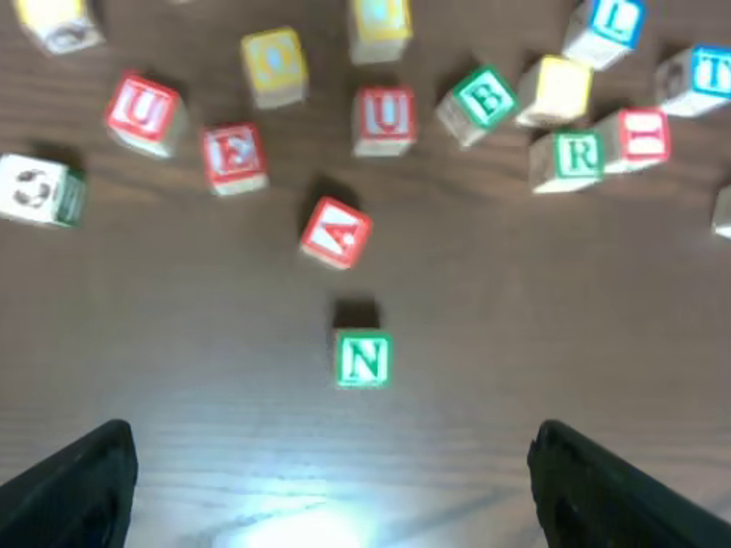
Input: gripper has to go left to reach the yellow-faced cube @ [555, 86]? (Y/N)
Output: N
Input: fingertips to the patterned cube @ [270, 47], full move in tool frame pls
Report lengths in centimetres.
Output: 3.3 cm left, 6.5 cm up and 22.8 cm forward in the hand's frame.
Input: Work out how the tool tip must move in its own frame to touch the green-lettered cube @ [480, 104]. Report lengths in centimetres.
Output: That's 8.6 cm right, 3.5 cm up and 22.6 cm forward.
